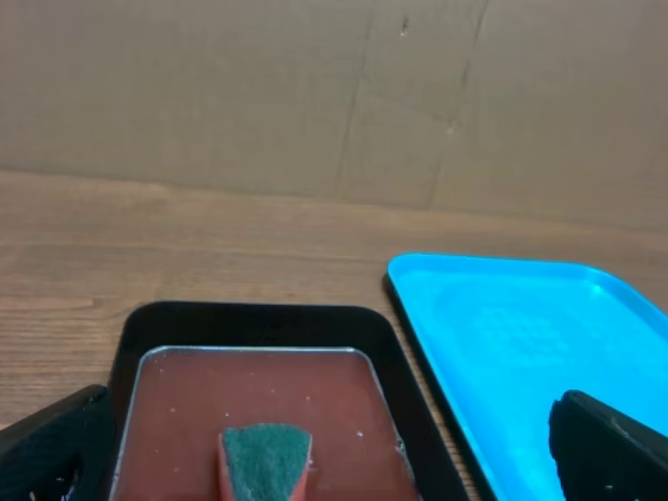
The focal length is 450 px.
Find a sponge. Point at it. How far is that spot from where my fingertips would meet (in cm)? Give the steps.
Where the fingertips would meet: pixel (330, 411), depth ~ 9.5 cm
Sponge: pixel (263, 450), depth ~ 24.5 cm
Forward = object depth - fingertip depth = 24.5 - 9.5 = 15.0 cm
Right of the fingertips ~ -3.8 cm
Down from the fingertips ~ 7.4 cm
Distance = sqrt(forward**2 + right**2 + down**2) = sqrt(15.0**2 + (-3.8)**2 + 7.4**2) = 17.2 cm
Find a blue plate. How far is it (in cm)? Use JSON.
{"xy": [535, 329], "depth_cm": 44.3}
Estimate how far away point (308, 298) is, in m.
0.421
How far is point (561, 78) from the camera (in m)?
0.616
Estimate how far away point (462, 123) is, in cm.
61.9
